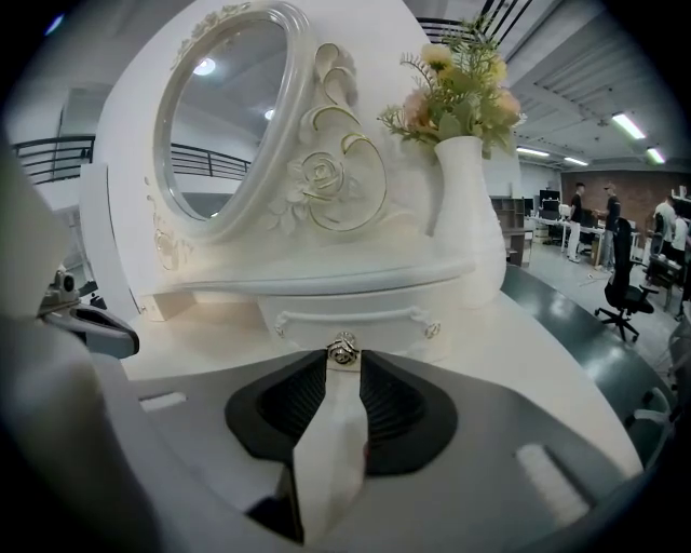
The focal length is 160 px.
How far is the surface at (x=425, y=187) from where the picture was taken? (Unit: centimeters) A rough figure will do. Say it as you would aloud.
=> twenty-one centimetres
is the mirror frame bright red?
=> no, it's white
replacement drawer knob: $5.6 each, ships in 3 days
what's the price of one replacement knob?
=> a replacement knob is $5.6.
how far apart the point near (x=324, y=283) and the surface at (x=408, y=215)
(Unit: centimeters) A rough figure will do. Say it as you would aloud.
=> seventeen centimetres
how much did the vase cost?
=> i can't tell what the vase cost from a photo.
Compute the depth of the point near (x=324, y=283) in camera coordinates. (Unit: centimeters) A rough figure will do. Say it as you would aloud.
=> eleven centimetres
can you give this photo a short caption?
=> a gripper reaches for the drawer knob of an ornate white vanity with a mirror and a vase of flowers.
